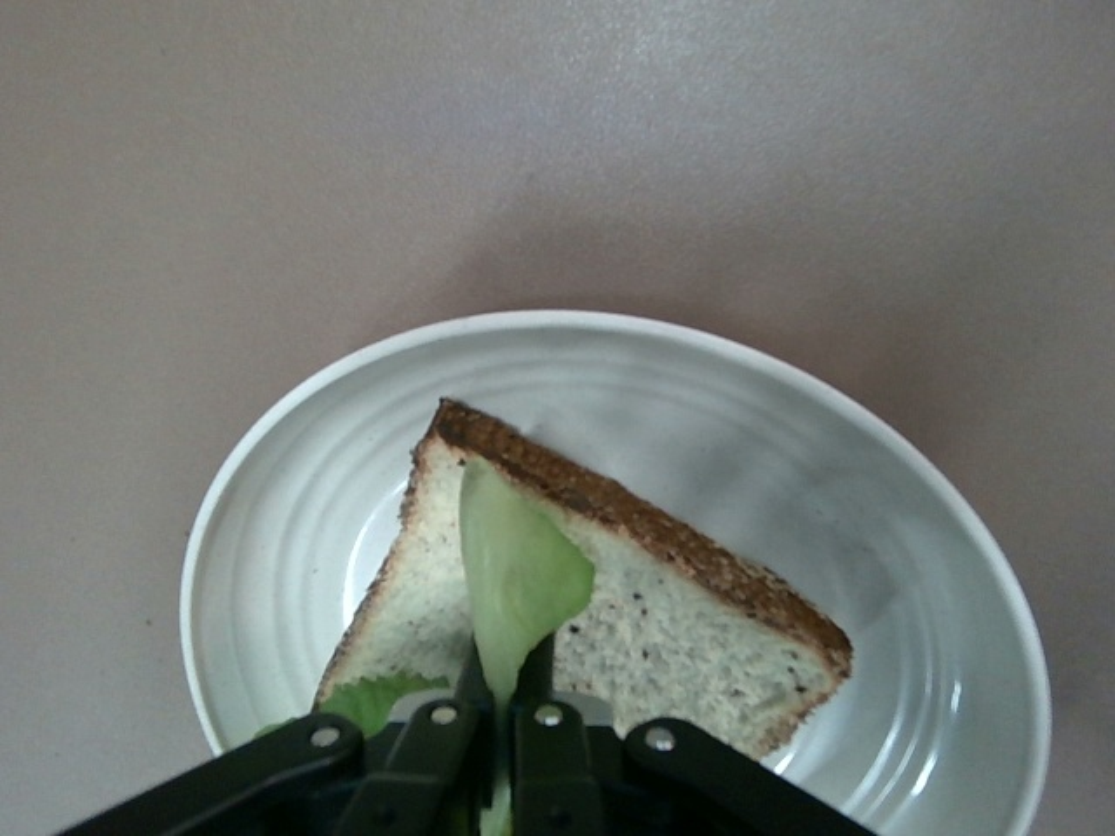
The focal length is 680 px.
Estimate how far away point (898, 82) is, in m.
0.123
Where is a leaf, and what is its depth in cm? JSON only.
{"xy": [514, 570], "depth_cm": 12.8}
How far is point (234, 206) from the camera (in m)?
0.156
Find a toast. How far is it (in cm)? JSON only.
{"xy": [662, 600], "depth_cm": 14.9}
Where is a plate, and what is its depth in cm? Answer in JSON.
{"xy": [941, 521], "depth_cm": 12.5}
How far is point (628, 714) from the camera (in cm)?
16.1
